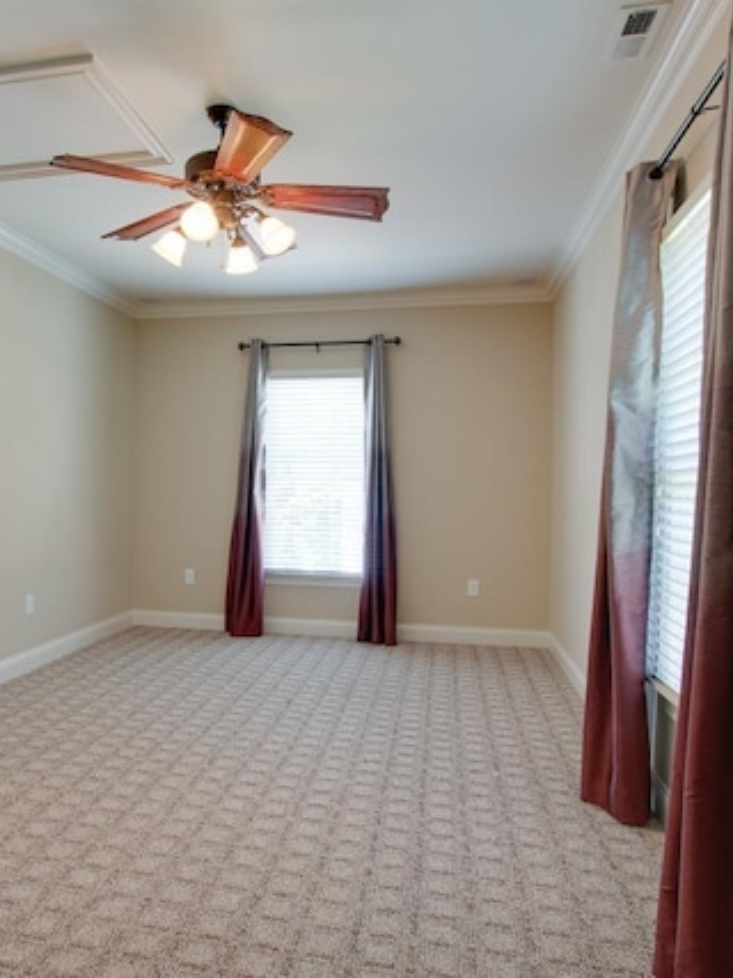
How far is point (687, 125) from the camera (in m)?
2.039
